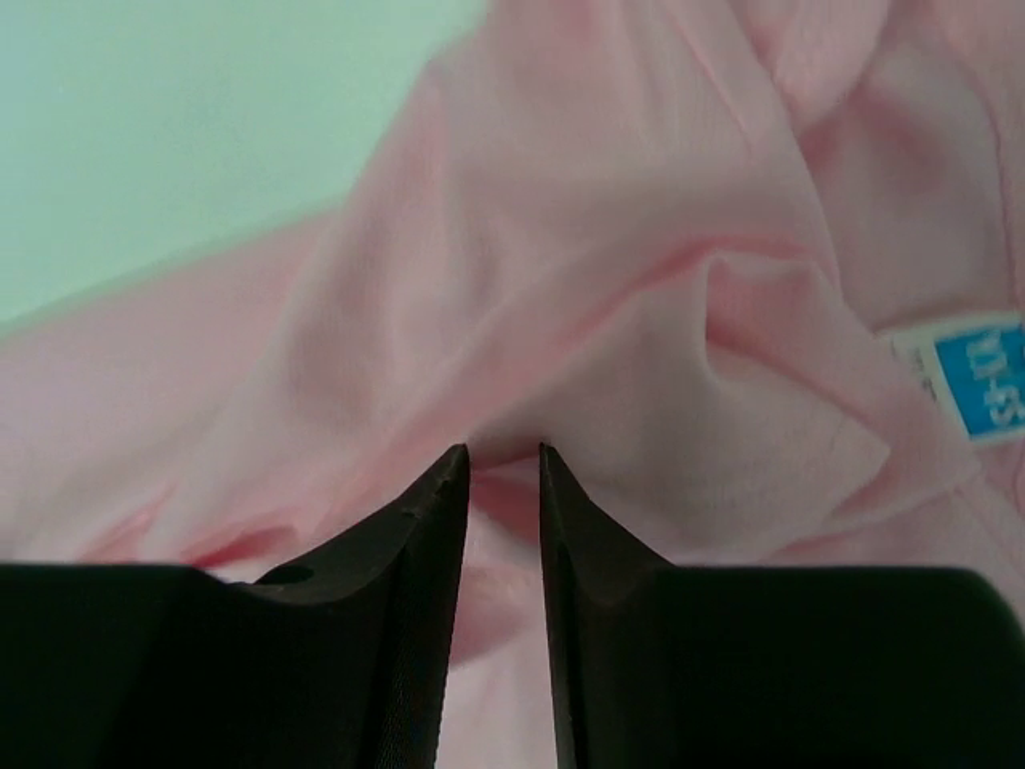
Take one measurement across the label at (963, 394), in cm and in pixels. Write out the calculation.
Real span ≈ 2.3 cm
Edges: (953, 318), (969, 438)
Span in the image = sqrt((969 - 953)^2 + (438 - 318)^2) = 121 px
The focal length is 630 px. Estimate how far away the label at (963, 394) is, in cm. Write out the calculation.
Distance = focal length * real span / span in the image = 630 * 2.3 / 121 = 12.0 cm
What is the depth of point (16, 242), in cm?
19.7
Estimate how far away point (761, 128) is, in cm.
11.6
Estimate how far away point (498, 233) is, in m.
0.138
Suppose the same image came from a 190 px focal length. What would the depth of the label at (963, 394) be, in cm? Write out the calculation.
Distance = focal length * real span / span in the image = 190 * 2.3 / 121 = 3.6 cm
